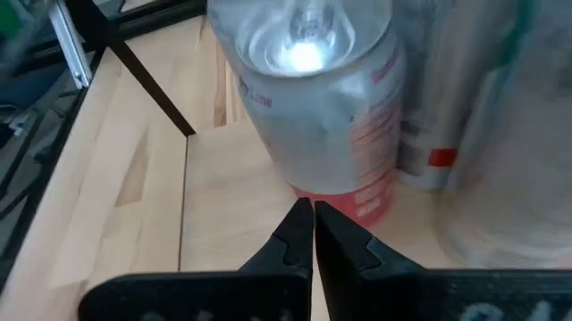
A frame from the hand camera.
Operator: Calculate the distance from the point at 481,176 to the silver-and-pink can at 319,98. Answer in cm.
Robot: Looks like 6.4 cm.
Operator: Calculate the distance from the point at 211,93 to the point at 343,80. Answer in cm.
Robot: Looks like 31.1 cm.
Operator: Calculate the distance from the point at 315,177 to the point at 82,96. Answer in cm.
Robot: Looks like 46.8 cm.
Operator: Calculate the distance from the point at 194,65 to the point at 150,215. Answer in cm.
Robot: Looks like 23.1 cm.
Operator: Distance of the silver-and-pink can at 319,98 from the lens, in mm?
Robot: I'd estimate 89 mm.
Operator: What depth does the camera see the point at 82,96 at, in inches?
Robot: About 17.2 in from the camera.
